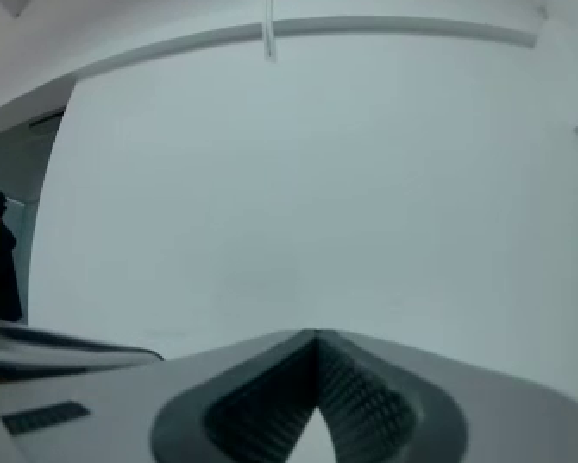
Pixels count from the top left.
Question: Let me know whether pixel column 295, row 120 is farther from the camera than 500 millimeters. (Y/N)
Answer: Y

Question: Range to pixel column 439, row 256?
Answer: I'd estimate 671 millimeters.

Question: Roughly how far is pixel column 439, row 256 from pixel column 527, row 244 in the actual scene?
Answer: They're about 317 millimeters apart.

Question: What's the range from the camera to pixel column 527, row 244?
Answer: It's roughly 626 millimeters from the lens.

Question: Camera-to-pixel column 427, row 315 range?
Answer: Looks like 650 millimeters.

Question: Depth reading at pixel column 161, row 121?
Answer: Somewhere near 880 millimeters.

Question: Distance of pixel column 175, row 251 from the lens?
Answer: That's 784 millimeters.

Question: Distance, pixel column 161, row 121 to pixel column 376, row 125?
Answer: Best guess: 779 millimeters.

